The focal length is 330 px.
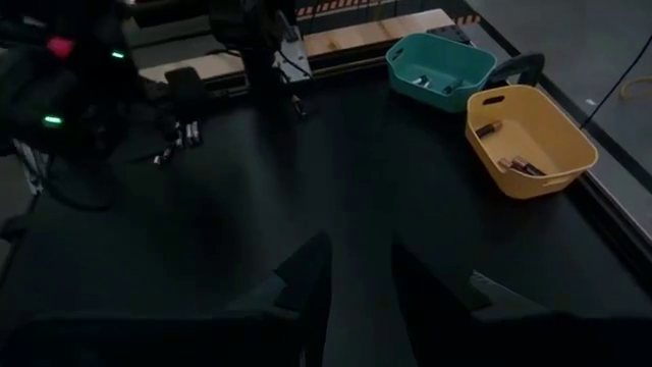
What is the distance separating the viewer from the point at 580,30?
211.4 centimetres

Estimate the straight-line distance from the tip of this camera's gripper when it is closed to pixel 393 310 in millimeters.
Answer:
272

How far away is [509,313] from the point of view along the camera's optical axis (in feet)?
0.182

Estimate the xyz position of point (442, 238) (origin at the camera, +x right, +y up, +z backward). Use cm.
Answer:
(13.7, -6.4, -39.4)

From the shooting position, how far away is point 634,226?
36.4 cm

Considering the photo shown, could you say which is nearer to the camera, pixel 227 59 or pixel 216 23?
pixel 216 23

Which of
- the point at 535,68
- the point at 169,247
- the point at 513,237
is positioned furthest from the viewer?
the point at 535,68

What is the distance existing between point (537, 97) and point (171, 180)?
0.529 meters

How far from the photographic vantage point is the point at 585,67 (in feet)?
6.177

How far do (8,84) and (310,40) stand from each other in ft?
1.772

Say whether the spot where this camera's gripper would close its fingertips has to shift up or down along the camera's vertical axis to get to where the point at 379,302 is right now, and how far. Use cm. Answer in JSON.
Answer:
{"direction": "down", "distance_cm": 10.9}

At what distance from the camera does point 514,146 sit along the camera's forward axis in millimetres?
461

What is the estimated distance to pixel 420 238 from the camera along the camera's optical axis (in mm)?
396

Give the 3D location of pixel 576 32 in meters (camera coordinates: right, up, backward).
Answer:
(1.596, 0.979, -2.102)

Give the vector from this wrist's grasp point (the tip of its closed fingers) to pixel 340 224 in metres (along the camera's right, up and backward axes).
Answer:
(0.005, -0.033, -0.307)

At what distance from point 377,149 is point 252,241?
0.221 metres

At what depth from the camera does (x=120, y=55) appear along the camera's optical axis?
0.302 metres

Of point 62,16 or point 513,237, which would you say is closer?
point 62,16

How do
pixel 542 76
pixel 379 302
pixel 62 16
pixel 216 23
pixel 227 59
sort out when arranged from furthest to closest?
1. pixel 542 76
2. pixel 227 59
3. pixel 216 23
4. pixel 379 302
5. pixel 62 16

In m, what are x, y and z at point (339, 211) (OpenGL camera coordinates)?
(0.015, -0.035, -0.428)

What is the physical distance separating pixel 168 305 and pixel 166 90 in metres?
0.263

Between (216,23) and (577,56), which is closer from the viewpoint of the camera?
(216,23)

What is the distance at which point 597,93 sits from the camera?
5.728 feet

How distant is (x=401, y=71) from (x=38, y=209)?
607 millimetres

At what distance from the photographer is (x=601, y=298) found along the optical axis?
337mm

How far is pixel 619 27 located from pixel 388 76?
8.014 ft

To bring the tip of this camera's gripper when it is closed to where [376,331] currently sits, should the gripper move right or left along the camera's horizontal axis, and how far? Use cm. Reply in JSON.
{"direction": "right", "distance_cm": 3.9}
